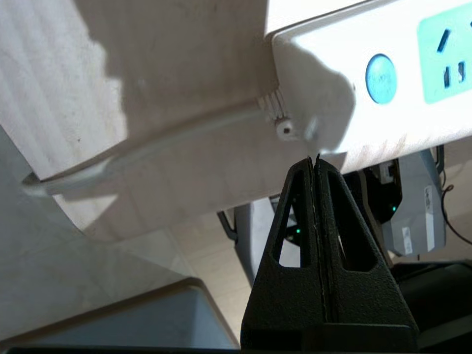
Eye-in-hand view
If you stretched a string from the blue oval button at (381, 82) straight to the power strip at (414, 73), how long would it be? 1.4 cm.
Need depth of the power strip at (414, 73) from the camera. 12.8 cm.
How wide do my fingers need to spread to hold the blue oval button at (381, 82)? 1.3 cm.
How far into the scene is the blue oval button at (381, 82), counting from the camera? 12.8 cm.
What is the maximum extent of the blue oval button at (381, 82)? 1.9 cm.
